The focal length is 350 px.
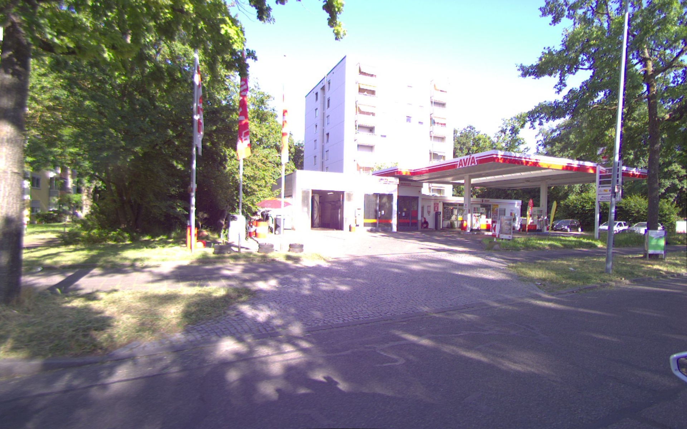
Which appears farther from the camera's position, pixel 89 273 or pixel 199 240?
pixel 199 240

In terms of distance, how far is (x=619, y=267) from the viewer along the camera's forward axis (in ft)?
36.2

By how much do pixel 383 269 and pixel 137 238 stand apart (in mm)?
12174

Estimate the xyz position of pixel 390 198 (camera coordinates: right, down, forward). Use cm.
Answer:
(377, -146, 2956)

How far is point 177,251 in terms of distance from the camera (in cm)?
1143

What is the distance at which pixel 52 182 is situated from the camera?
144 feet

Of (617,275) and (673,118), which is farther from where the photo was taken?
(673,118)

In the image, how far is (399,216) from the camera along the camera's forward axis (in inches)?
1277

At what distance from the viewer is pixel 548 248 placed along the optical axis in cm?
1793

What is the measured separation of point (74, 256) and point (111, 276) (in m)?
2.65

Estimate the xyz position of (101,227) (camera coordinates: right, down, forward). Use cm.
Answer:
(-1151, 45, 1658)

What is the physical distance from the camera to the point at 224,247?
37.8 ft

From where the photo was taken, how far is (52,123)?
16.4 meters

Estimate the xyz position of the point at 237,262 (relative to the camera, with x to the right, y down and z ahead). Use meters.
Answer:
(-3.30, 1.32, 10.68)

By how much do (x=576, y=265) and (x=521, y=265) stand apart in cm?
183

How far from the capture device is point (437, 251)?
575 inches

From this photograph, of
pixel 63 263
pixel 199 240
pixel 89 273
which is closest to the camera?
pixel 89 273

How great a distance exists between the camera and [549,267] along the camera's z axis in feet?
36.5

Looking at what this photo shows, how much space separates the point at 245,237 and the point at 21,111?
13.1 metres

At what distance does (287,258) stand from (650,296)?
959 centimetres

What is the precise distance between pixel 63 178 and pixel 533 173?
53154mm

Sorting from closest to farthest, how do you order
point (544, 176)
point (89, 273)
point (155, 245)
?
point (89, 273) → point (155, 245) → point (544, 176)
